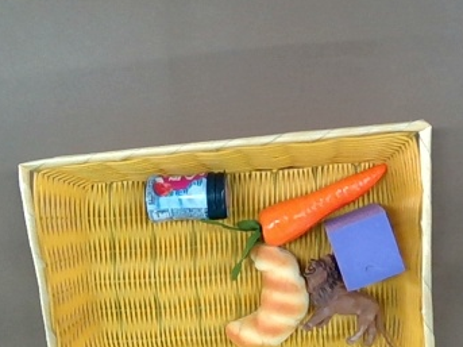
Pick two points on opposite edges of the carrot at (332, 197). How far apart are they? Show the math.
Physical size ≈ 15.2 cm
Endpoints: (249, 237), (384, 174)
Size in the image = √((384 − 249)² + (237 − 174)²) = 149 px
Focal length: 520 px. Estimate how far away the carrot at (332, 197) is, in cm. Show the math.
Depth = focal length × physical size / size in the image = 520 × 15.2 / 149 = 53.0 cm
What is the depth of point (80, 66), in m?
0.541
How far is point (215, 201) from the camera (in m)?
0.504
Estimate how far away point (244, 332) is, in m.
0.546
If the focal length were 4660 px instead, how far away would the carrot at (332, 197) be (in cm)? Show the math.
Depth = focal length × physical size / size in the image = 4660 × 15.2 / 149 = 475.4 cm
